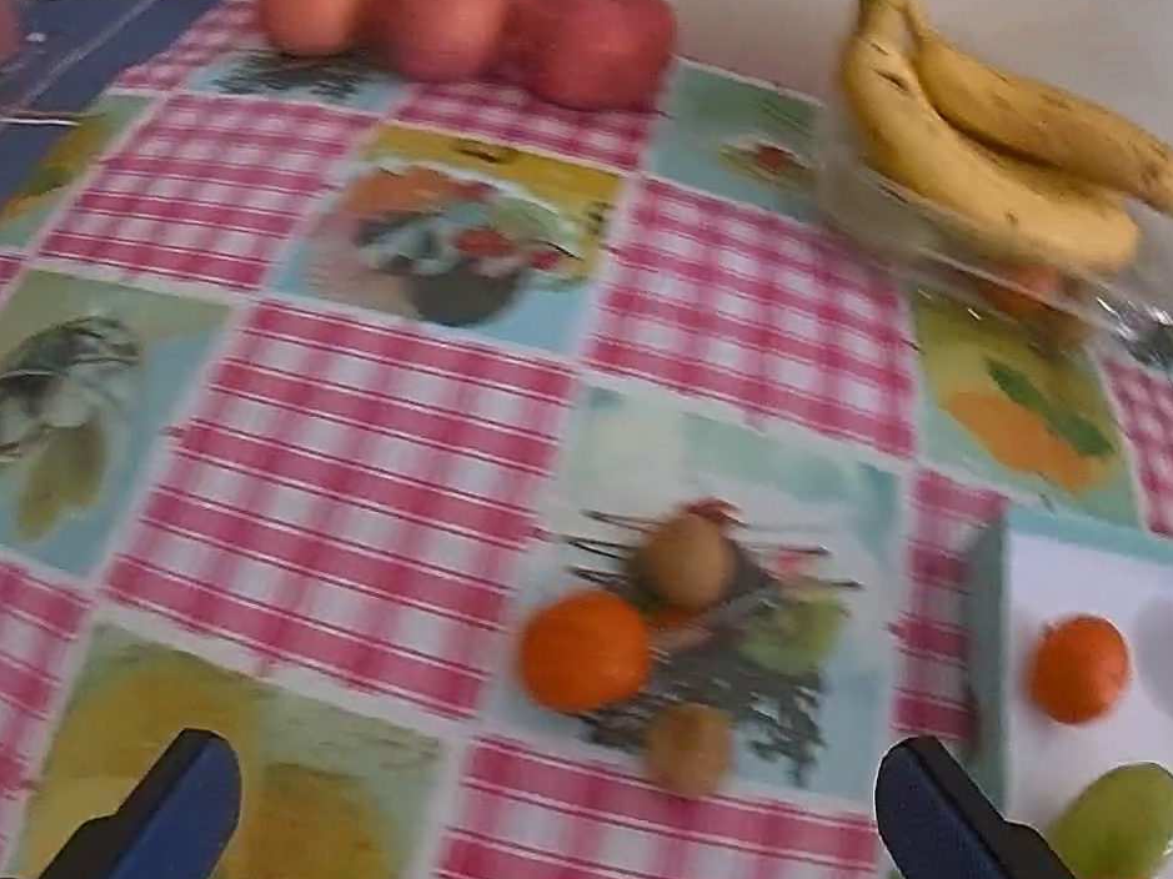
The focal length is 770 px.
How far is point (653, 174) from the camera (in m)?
0.32
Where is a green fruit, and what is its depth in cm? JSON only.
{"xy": [1124, 823], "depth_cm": 16.7}
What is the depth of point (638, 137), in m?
0.34
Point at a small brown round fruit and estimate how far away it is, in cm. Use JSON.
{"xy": [687, 751], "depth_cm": 18.5}
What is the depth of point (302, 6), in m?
0.32
